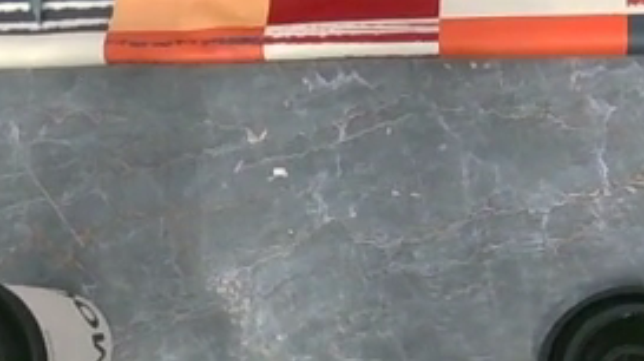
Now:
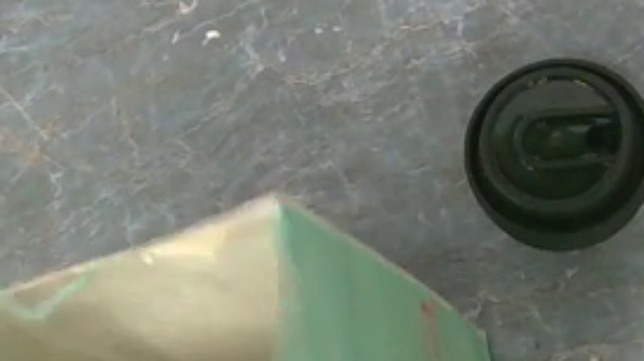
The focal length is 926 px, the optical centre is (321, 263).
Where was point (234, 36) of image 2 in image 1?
[303, 179]
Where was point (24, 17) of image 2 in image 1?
[70, 109]
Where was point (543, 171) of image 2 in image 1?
out of view
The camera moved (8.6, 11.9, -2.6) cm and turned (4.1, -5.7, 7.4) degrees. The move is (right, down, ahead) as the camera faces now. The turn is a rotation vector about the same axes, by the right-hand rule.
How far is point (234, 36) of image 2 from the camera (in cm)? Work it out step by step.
Match in image 1: (303, 179)
Lens distortion: small
Without the rotation = (303, 179) rotated by (-4.1, 5.7, -7.4) degrees = (389, 242)
Parallax in y = 242 − 36 = 206 px
Pixels from centre = 242 − 263 = -21 px
Depth = (focal length × move down − pixels from centre × move ahead) ÷ parallax = (926 × 11.9 − (-21) × (-2.6)) ÷ 206 = (11019.4 − 54.6) ÷ 206 = 10964.8 ÷ 206 = 53.2 cm
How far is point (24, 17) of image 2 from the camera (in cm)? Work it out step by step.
Match in image 1: (70, 109)
Lens distortion: small
Without the rotation = (70, 109) rotated by (-4.1, 5.7, -7.4) degrees = (155, 206)
Parallax in y = 206 − 17 = 189 px
Pixels from centre = 206 − 263 = -57 px
Depth = (focal length × move down − pixels from centre × move ahead) ÷ parallax = (926 × 11.9 − (-57) × (-2.6)) ÷ 189 = (11019.4 − 148.2) ÷ 189 = 10871.2 ÷ 189 = 57.5 cm
